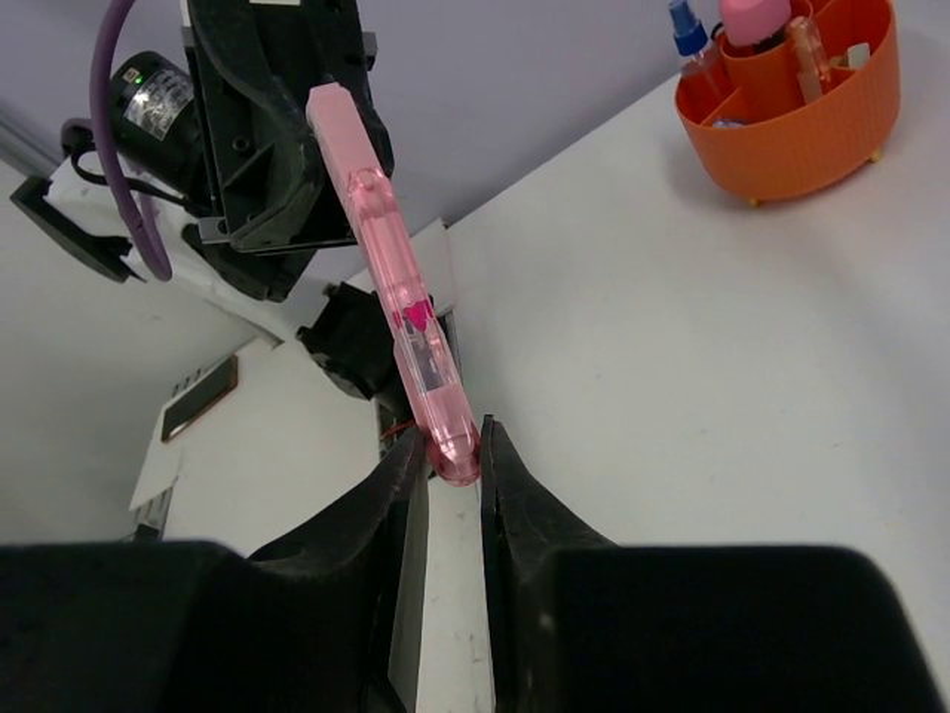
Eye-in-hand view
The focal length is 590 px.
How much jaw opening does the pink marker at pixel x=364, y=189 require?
1.2 cm

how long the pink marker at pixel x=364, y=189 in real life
11.9 cm

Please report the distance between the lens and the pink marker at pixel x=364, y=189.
15.5 cm

